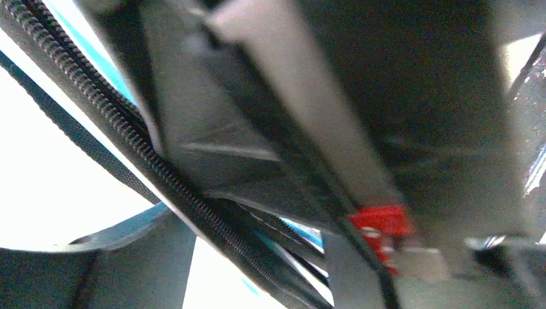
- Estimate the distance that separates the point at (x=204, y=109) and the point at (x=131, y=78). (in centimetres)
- I get 1.7 cm.
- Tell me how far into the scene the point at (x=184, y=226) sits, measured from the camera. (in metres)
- It's roughly 0.109 m from the lens.
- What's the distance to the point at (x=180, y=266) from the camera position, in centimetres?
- That's 10.6 cm.
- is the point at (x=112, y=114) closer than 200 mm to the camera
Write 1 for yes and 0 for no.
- 1
